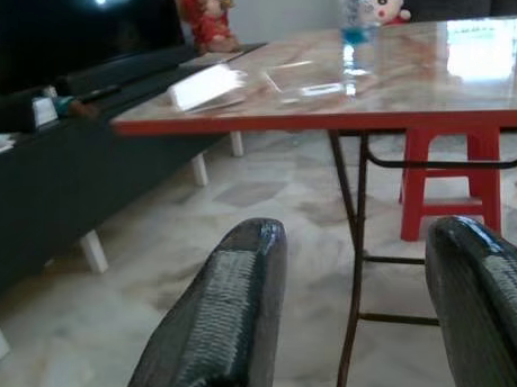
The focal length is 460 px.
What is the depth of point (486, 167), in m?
0.827
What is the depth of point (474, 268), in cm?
7.4
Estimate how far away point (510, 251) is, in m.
0.077
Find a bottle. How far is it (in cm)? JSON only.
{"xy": [358, 24], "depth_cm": 68.8}
